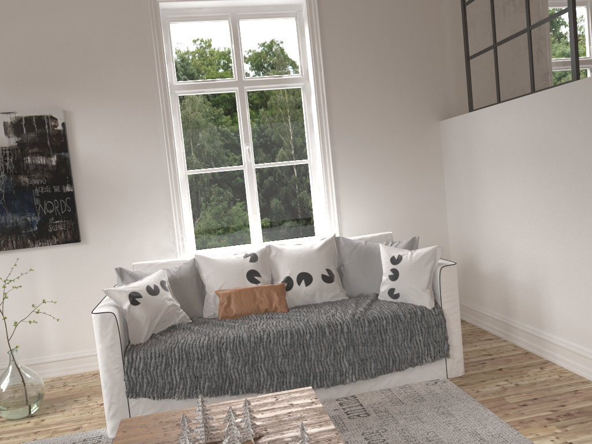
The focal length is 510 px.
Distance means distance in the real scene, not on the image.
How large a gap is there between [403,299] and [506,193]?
1006 millimetres

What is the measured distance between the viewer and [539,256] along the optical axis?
9.81 ft

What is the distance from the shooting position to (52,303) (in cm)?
353

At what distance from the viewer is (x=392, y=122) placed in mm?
3921

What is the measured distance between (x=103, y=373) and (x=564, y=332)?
246 centimetres

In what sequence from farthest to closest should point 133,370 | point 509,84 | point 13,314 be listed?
1. point 13,314
2. point 509,84
3. point 133,370

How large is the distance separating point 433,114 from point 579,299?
1.84 m

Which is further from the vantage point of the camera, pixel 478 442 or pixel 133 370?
pixel 133 370

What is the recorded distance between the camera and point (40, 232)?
3.46 metres

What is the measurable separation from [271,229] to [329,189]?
0.55 m

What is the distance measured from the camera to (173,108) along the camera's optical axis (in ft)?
12.4

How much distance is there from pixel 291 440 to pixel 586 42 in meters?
4.35

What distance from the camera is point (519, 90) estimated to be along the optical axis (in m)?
3.19

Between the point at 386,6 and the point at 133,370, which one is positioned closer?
the point at 133,370

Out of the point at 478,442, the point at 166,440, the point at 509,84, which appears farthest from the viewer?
the point at 509,84

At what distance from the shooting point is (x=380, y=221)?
3.95 metres

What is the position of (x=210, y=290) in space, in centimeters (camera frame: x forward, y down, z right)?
(302, 40, -50)

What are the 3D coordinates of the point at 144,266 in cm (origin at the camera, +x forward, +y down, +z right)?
(313, 27, -92)

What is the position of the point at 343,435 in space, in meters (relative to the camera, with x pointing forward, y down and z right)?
(2.33, 0.97, 0.21)

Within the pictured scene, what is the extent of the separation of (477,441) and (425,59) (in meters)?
2.82

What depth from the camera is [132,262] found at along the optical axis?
11.9 ft

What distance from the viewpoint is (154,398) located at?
2.53 m
